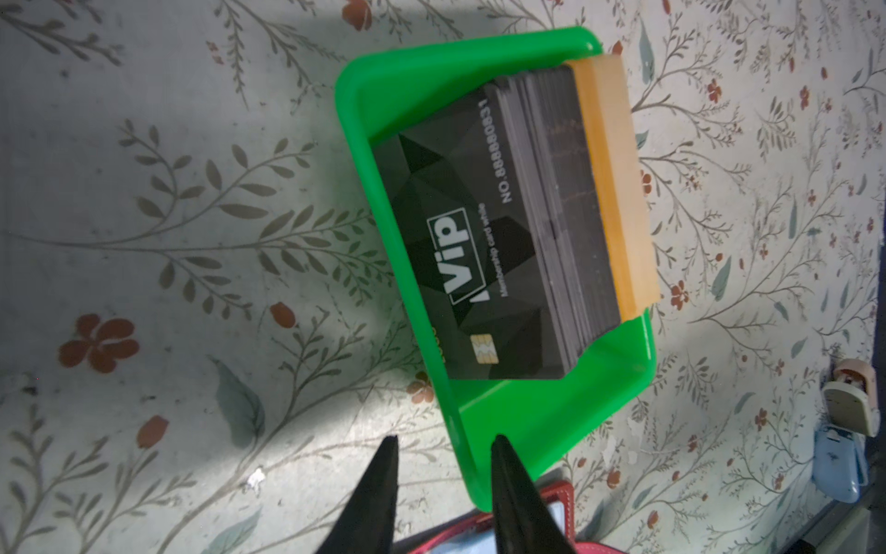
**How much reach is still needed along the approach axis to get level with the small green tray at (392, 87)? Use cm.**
4 cm

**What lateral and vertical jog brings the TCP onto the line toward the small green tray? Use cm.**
Left: 1 cm, up: 9 cm

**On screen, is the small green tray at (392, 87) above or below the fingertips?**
Above

